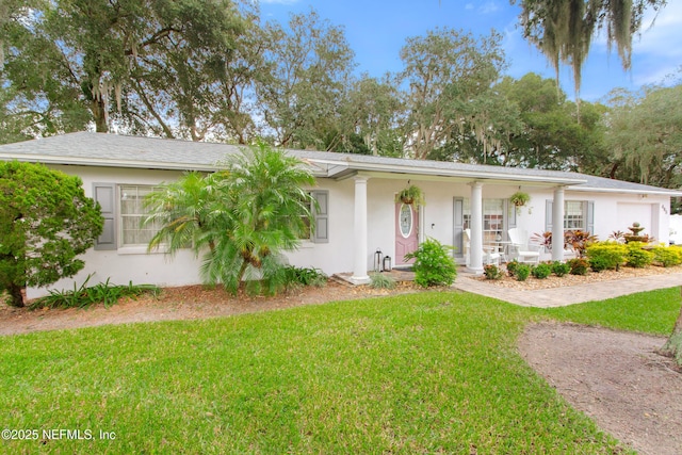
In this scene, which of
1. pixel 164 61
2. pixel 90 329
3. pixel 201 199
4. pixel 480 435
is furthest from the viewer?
pixel 164 61

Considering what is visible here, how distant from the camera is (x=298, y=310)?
488 cm

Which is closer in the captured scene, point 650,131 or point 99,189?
point 99,189

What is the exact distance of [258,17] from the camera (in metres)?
14.3

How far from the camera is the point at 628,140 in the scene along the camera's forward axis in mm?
16156

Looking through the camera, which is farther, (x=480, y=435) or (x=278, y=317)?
(x=278, y=317)

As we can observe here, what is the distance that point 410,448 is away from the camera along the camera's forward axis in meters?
1.98

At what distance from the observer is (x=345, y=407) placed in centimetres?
237

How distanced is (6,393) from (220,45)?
13.9m

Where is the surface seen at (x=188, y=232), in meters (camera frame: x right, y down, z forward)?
(-2.59, 0.09, 5.21)

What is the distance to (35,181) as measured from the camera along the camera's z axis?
14.5 ft

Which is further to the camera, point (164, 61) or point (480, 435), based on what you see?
point (164, 61)

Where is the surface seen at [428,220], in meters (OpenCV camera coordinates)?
(2.49, -0.21, 8.70)

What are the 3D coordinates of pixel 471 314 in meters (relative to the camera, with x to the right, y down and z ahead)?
(1.90, 1.27, 4.48)

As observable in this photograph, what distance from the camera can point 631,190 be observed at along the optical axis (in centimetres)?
1073

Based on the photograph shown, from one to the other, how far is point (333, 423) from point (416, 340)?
5.47 ft

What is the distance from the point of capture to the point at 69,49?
11562mm

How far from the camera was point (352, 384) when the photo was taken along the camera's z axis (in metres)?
2.69

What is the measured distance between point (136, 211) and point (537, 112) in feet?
76.2

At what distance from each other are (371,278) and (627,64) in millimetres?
5006

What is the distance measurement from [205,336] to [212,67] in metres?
13.5

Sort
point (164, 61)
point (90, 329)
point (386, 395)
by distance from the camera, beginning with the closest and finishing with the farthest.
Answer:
point (386, 395)
point (90, 329)
point (164, 61)

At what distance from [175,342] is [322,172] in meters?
4.63
